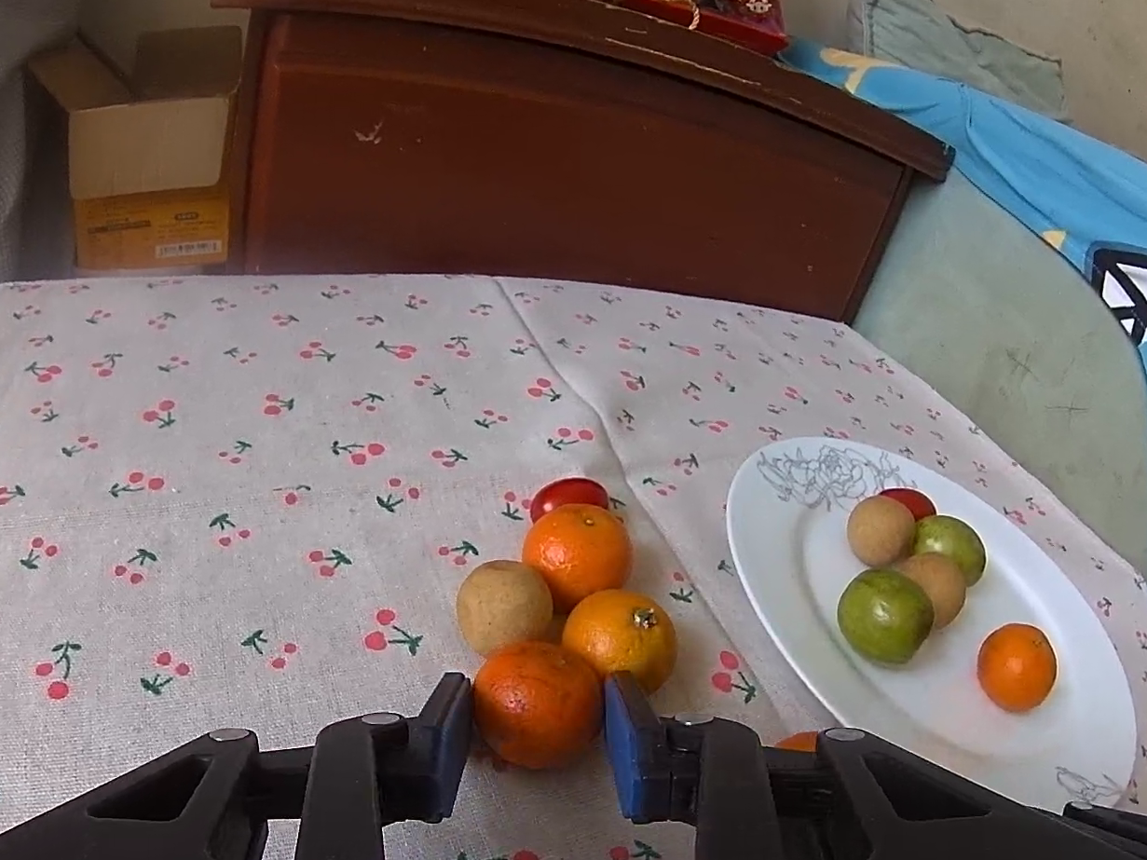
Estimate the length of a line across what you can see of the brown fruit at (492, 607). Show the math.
True size ≈ 2.5 cm
Edge pixels: (457, 618), (549, 591)
Apparent size = sqrt((549 - 457)^2 + (618 - 591)^2) = 96 px
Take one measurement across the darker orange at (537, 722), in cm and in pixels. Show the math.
True size ≈ 2.9 cm
Edge pixels: (537, 642), (537, 769)
Apparent size = 769 - 642 = 127 px
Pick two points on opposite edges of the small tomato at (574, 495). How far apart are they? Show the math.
True size ≈ 2.5 cm
Edge pixels: (530, 504), (605, 489)
Apparent size = sqrt((605 - 530)^2 + (504 - 489)^2) = 76 px
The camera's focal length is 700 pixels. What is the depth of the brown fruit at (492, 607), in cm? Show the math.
Distance from the camera = focal length * true size / apparent size = 700 * 2.5 / 96 = 18.2 cm
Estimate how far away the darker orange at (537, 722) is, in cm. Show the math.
Distance from the camera = focal length * true size / apparent size = 700 * 2.9 / 127 = 16.0 cm
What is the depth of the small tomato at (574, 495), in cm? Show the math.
Distance from the camera = focal length * true size / apparent size = 700 * 2.5 / 76 = 23.0 cm
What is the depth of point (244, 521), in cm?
19.7
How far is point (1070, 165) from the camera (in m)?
0.303
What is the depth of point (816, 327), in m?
0.455
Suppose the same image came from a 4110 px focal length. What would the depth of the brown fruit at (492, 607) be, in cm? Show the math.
Distance from the camera = focal length * true size / apparent size = 4110 * 2.5 / 96 = 107.0 cm
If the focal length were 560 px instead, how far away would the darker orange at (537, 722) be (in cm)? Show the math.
Distance from the camera = focal length * true size / apparent size = 560 * 2.9 / 127 = 12.8 cm
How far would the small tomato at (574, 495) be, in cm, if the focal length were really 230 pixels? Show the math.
Distance from the camera = focal length * true size / apparent size = 230 * 2.5 / 76 = 7.6 cm
